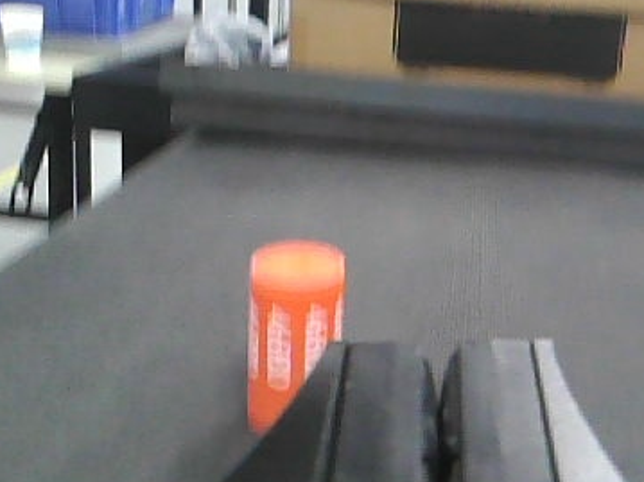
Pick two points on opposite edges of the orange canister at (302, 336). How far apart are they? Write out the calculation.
Actual span ≈ 4.3 cm
Edges: (248, 335), (339, 337)
Span in pixels = √((339 - 248)² + (337 - 335)²) = 91 px
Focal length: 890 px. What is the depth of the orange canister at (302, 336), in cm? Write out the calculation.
Depth = focal length × actual span / span in pixels = 890 × 4.3 / 91 = 42.1 cm
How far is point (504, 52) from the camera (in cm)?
93.3
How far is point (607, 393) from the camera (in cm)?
49.0
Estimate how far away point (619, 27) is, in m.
0.928
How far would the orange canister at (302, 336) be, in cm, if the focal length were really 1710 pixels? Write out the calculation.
Depth = focal length × actual span / span in pixels = 1710 × 4.3 / 91 = 80.8 cm
